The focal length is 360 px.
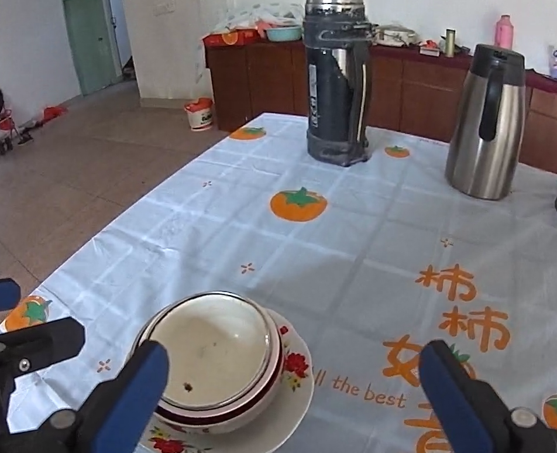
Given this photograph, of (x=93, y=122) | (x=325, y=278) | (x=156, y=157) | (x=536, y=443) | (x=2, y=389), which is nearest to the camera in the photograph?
(x=536, y=443)

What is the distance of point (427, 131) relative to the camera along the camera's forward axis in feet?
7.105

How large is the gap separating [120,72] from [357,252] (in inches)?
272.82

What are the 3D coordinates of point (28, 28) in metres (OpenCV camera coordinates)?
(-3.843, -3.101, 3.867)

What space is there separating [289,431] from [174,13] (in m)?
3.809

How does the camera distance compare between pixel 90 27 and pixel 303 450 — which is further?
pixel 90 27

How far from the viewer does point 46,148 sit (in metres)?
3.456

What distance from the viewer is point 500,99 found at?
41.9 centimetres

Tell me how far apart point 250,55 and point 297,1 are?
2.096 ft

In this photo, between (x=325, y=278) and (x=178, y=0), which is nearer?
(x=325, y=278)

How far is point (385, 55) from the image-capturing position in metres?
2.028

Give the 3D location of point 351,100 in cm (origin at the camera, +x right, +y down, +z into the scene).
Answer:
(12.6, -22.3, 59.4)

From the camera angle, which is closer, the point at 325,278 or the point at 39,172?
the point at 325,278

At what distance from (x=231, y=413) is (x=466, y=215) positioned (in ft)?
1.537

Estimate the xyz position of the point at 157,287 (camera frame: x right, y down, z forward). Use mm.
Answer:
(-157, 78, 443)

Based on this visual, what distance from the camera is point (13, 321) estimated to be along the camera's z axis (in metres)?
0.405

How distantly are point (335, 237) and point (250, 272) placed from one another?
0.428 ft

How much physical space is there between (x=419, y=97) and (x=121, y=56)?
579.8 centimetres

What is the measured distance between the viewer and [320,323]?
380 millimetres

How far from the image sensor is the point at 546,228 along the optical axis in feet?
1.560

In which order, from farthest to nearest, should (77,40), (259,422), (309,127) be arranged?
(77,40)
(309,127)
(259,422)

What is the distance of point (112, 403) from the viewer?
3.14 inches

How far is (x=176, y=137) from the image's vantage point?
3.082 meters
